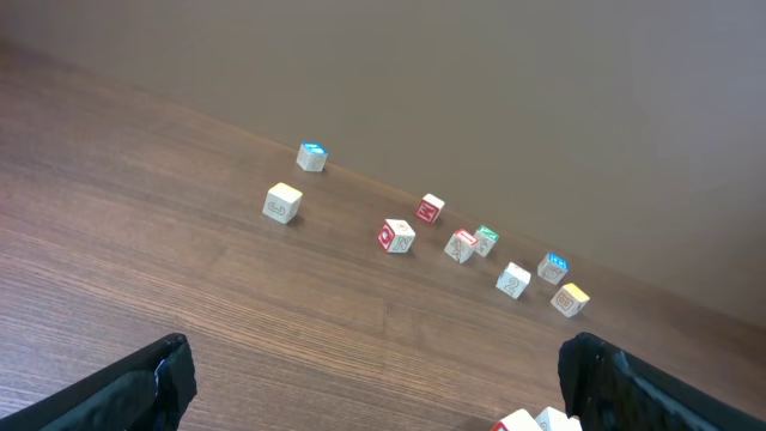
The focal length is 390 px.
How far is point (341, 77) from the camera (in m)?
0.564
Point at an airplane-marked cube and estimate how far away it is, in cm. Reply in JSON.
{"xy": [283, 198], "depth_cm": 42.2}
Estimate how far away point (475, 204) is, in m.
0.655
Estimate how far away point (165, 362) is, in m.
0.084
